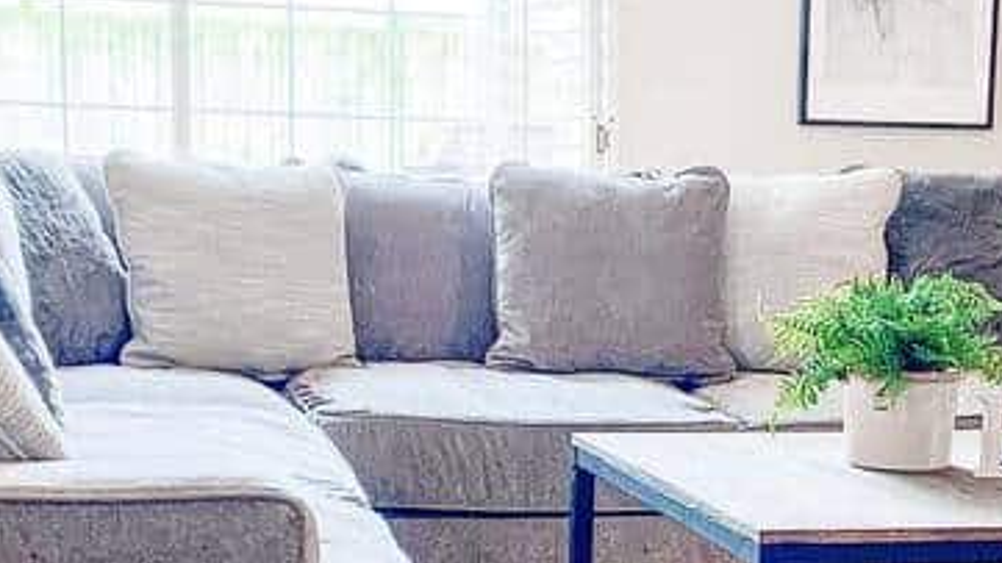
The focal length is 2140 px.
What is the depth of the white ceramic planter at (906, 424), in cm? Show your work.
Opposite edges: (841, 422), (956, 422)
Actual span ≈ 17.4 cm
Apparent span = 956 - 841 = 115 px
Distance = focal length * actual span / apparent span = 2140 * 17.4 / 115 = 323.8 cm
